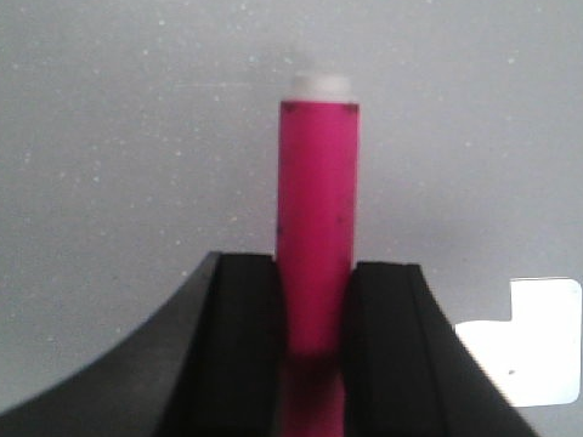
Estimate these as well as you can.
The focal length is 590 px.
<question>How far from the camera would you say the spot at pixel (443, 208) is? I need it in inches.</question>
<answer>6.1 in</answer>
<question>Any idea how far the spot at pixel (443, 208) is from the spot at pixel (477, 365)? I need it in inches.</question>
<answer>2.9 in</answer>
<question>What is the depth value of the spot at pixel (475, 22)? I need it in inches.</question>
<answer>5.8 in</answer>
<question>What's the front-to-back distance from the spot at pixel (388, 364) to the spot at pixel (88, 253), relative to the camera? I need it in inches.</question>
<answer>2.8 in</answer>
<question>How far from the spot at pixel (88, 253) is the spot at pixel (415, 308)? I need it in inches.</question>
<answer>3.6 in</answer>
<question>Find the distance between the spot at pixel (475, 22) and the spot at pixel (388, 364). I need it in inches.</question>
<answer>3.9 in</answer>
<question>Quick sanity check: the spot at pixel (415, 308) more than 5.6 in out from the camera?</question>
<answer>no</answer>
